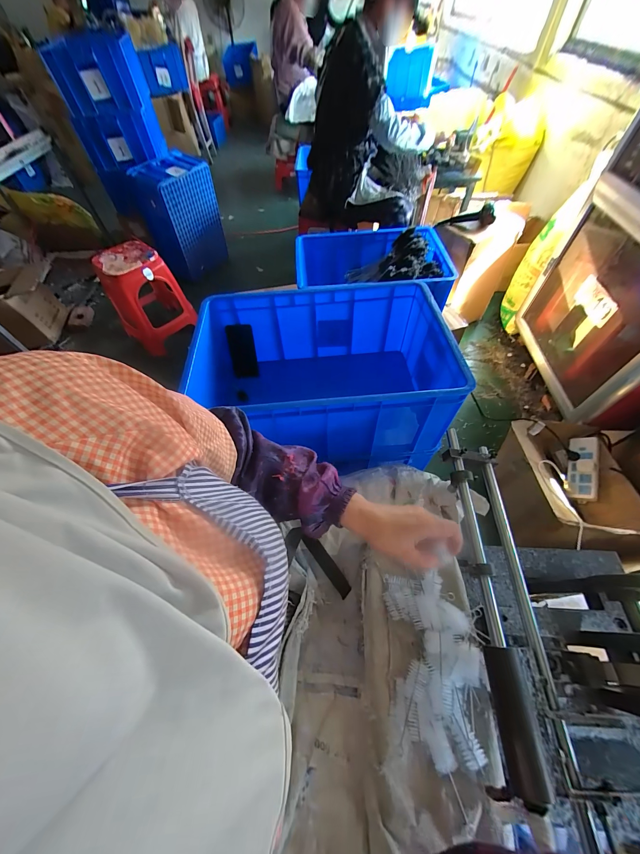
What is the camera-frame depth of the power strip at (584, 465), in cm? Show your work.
Opposite edges: (582, 437), (581, 502)
True size across the line of sight ≈ 22.2 cm
Size in the image = √((582 - 581)² + (502 - 437)²) = 65 px
Focal length ≈ 290 px
Depth = focal length · true size / size in the image = 290 · 22.2 / 65 = 99.0 cm
